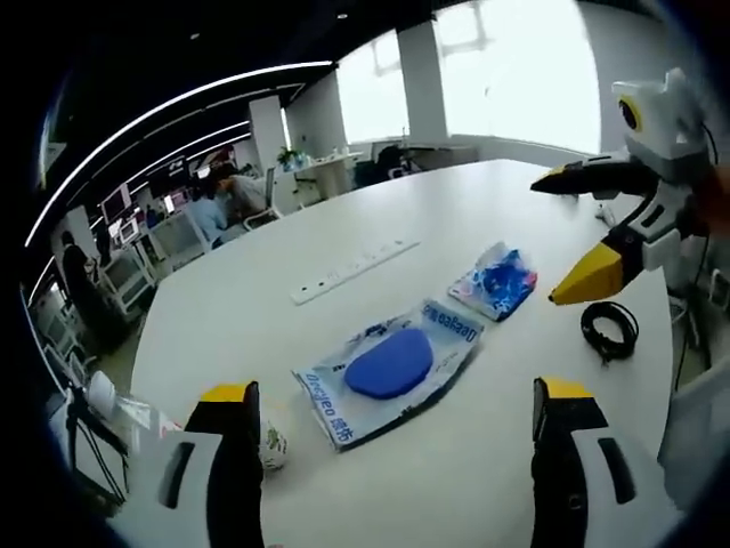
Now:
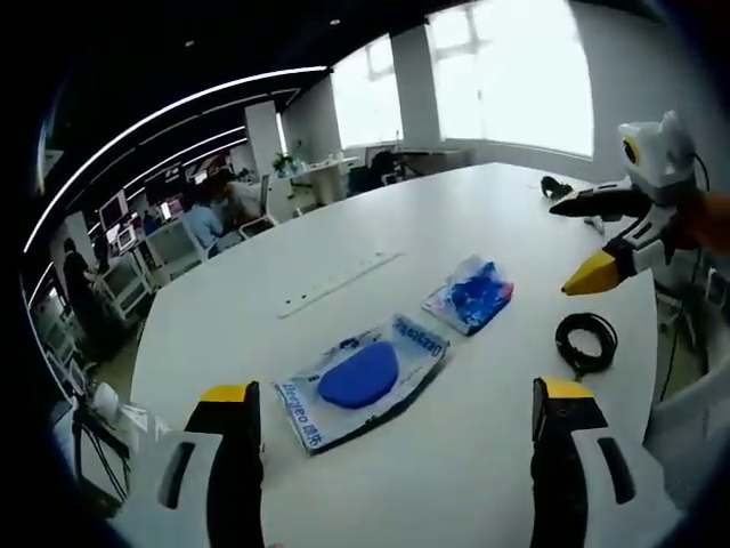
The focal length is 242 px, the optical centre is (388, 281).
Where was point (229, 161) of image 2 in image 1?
[233, 156]
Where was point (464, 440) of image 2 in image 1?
[504, 427]
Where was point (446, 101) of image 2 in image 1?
[453, 96]
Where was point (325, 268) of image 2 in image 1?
[342, 256]
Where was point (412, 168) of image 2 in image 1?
[418, 163]
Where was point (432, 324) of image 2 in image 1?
[463, 310]
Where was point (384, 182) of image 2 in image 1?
[391, 176]
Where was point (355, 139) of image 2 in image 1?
[360, 135]
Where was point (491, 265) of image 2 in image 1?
[515, 253]
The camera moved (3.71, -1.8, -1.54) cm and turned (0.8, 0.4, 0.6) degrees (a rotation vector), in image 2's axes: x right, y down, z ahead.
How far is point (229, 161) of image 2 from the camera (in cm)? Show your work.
Same point in image 1: (233, 156)
Lens distortion: too large to triangulate
Estimated depth: about 420.9 cm
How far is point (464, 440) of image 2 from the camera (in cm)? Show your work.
Same point in image 1: (504, 427)
Lens distortion: too large to triangulate
Estimated depth: about 20.5 cm
